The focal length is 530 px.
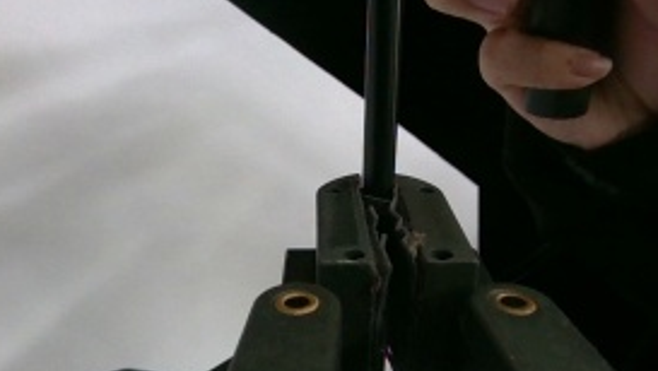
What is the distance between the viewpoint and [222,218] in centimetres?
27.1

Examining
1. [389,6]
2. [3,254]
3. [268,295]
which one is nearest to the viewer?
[268,295]

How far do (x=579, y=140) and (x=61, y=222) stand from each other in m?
0.228

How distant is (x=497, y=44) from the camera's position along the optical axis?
0.203 meters

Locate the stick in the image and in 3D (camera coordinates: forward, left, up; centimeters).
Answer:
(384, 49), at (10.2, -1.1, 2.6)

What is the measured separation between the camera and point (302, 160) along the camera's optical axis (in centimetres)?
36.4

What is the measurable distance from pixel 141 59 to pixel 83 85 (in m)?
0.063

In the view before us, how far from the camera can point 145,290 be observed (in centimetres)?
21.0

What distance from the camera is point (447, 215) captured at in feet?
0.312

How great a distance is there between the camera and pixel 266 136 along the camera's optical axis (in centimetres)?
35.8

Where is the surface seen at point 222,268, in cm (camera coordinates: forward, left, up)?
(24.4, 5.0, -3.9)

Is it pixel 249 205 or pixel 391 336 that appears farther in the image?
pixel 249 205

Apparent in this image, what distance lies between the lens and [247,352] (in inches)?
2.50

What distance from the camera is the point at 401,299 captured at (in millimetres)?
87

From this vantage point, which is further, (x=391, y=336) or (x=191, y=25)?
(x=191, y=25)

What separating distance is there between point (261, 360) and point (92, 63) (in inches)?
11.38

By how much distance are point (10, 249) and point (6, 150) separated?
5.5 centimetres

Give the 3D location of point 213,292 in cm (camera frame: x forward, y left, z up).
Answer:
(23.0, 5.1, -4.8)
